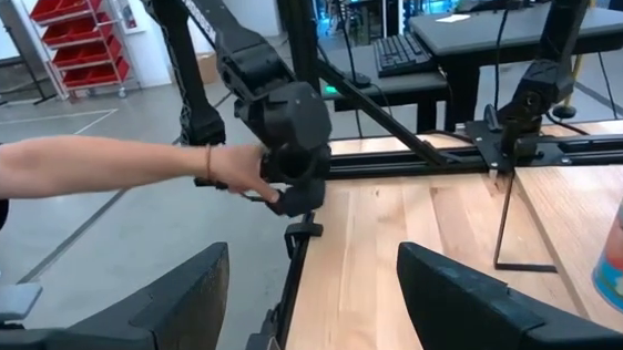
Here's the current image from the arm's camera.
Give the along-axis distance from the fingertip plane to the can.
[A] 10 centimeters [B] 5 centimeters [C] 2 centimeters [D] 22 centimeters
[A] 10 centimeters

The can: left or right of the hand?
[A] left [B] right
[B] right

